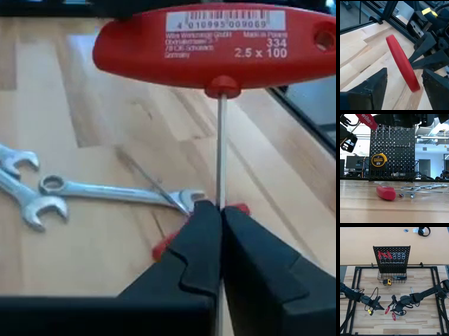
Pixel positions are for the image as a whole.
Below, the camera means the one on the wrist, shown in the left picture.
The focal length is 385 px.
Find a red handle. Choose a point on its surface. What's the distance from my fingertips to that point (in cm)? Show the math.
Where the fingertips would meet: at (219, 224), depth ~ 11.0 cm
Red handle: at (228, 38), depth ~ 10.6 cm
Ahead = object depth - fingertip depth = 10.6 - 11.0 = -0.4 cm
Right of the fingertips ~ 0.2 cm
Down from the fingertips ~ -5.2 cm
Total distance = sqrt(ahead**2 + right**2 + down**2) = sqrt((-0.4)**2 + 0.2**2 + (-5.2)**2) = 5.2 cm
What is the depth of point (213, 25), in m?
0.108
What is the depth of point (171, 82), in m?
0.111
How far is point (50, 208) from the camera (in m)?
0.262
